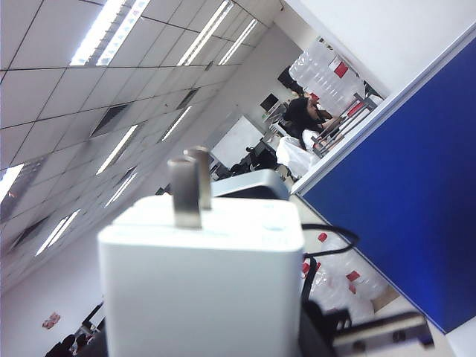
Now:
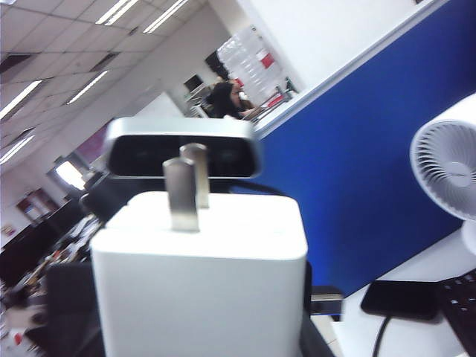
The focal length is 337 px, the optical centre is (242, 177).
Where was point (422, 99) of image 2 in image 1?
out of view
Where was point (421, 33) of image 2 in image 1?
out of view
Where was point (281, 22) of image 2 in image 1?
[350, 29]
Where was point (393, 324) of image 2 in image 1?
out of view
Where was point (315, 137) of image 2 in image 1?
[401, 148]
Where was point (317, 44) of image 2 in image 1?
[393, 43]
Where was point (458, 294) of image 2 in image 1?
out of view
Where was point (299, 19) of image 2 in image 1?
[369, 22]
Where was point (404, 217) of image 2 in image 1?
out of view
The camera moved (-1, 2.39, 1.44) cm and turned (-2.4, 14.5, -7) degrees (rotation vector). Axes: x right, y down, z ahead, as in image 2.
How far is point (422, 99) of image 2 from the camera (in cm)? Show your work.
Match in image 1: out of view, so can't triangulate
Depth by eye: about 63.3 cm
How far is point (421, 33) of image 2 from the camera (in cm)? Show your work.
Match in image 1: out of view, so can't triangulate
Depth by eye: about 60.3 cm
